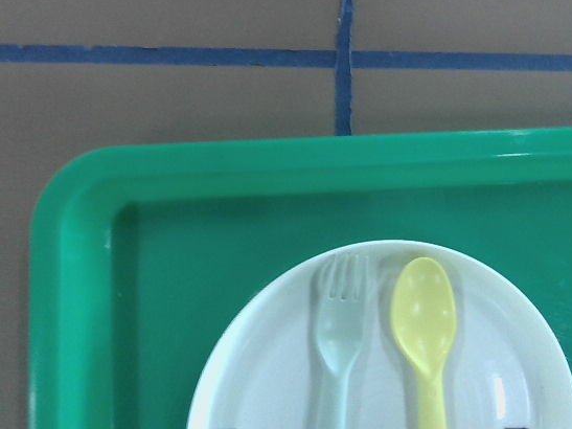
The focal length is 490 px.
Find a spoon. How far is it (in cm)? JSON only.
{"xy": [424, 324], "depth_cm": 23.8}
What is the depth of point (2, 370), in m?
0.248
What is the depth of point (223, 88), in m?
0.261
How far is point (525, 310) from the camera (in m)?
0.239
